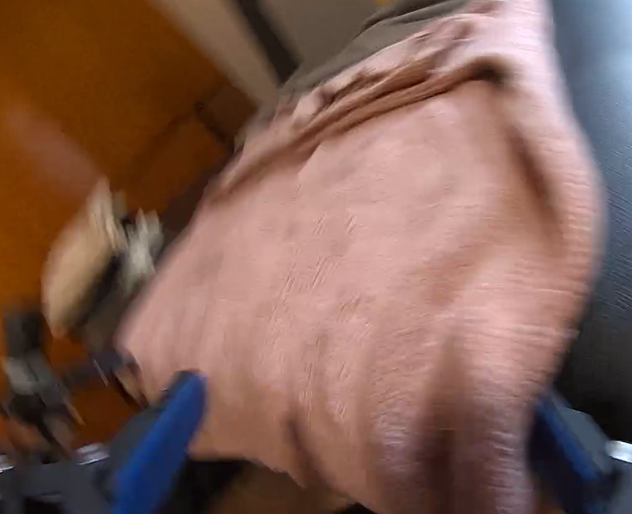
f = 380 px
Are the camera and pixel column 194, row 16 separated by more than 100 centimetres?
yes

